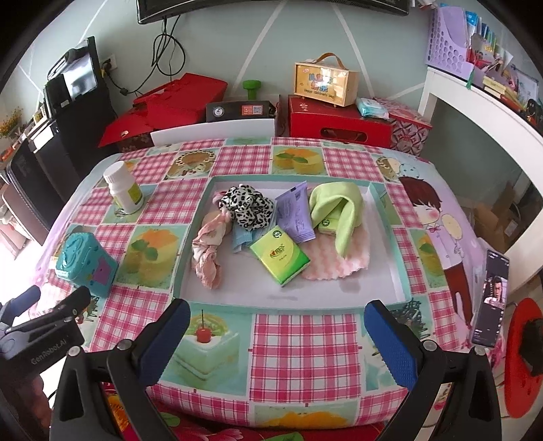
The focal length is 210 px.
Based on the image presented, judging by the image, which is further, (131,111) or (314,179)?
(131,111)

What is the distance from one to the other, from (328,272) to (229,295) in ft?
0.430

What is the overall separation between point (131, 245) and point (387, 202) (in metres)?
0.484

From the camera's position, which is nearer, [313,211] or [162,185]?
[313,211]

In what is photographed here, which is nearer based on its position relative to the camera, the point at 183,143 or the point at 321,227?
the point at 321,227

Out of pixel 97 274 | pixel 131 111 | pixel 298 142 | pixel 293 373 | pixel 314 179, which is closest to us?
pixel 293 373

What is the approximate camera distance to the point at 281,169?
416mm

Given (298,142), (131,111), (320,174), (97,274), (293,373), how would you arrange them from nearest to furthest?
(293,373) < (97,274) < (320,174) < (298,142) < (131,111)

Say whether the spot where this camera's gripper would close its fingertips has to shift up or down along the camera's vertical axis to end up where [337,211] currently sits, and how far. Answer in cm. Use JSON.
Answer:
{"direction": "up", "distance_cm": 7.4}

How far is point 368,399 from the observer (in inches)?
6.59

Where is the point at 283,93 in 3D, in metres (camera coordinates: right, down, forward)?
(0.033, -0.590, 0.692)

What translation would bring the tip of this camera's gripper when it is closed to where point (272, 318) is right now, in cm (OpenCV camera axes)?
(-0.4, 5.9, 11.0)

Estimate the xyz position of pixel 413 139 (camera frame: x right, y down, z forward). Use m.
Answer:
(0.516, -0.372, 0.587)

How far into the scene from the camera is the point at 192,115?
1.650 feet

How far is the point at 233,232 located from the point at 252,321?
0.424 ft

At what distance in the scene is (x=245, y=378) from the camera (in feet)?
0.630

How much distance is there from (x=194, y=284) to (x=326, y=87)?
689 mm

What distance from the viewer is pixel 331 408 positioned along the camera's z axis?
16.6 centimetres

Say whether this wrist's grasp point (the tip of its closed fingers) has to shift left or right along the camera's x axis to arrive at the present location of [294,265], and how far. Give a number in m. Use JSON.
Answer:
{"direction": "right", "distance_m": 0.021}

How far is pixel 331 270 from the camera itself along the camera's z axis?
0.267 m

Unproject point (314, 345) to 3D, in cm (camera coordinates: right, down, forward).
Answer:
(4.6, 12.3, 21.6)

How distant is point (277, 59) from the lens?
576mm

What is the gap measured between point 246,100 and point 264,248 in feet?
1.526

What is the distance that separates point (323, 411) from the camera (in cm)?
16.5

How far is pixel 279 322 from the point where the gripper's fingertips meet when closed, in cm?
12.3

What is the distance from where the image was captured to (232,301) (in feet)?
0.822

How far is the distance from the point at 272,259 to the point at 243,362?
0.421ft
